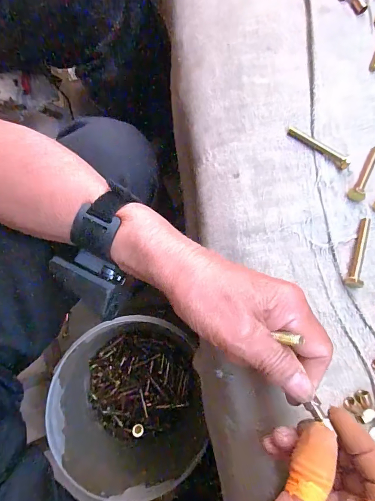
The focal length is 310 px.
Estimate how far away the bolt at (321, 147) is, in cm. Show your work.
Opposite edges: (289, 127), (347, 166)
Actual span ≈ 6.8 cm
Span in pixels = √((347 − 289)² + (166 − 127)²) = 70 px
Distance from the camera = focal length × actual span / span in pixels = 310 × 6.8 / 70 = 30.1 cm
